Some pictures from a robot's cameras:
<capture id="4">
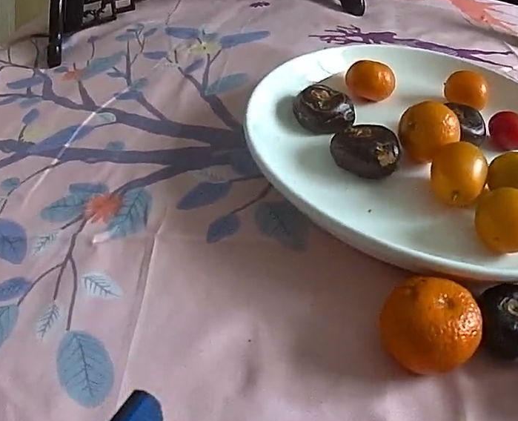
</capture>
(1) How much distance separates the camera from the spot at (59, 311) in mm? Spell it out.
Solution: two hundred thirteen millimetres
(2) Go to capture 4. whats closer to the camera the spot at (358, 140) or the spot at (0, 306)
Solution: the spot at (0, 306)
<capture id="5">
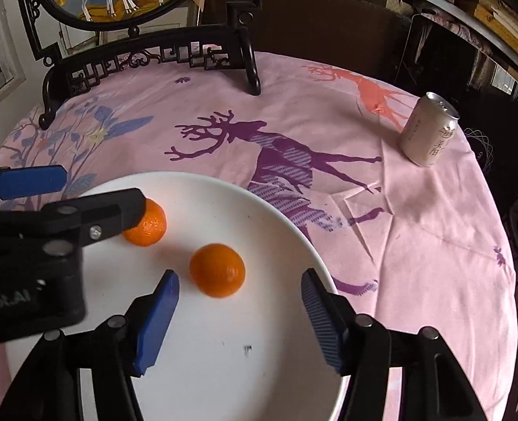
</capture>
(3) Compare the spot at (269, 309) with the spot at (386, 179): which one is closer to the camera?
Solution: the spot at (269, 309)
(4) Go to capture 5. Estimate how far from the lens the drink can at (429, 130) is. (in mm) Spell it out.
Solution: two hundred thirty millimetres
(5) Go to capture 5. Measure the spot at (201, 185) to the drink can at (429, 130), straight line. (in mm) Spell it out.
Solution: two hundred seventy millimetres
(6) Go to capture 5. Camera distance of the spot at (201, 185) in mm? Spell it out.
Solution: one hundred eighty-two millimetres
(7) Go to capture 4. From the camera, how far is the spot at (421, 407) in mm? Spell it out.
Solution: one hundred seventy-one millimetres
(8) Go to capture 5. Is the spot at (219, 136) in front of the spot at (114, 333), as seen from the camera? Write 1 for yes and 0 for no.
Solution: 0
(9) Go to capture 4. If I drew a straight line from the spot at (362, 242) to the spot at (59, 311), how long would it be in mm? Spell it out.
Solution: one hundred fifty-four millimetres
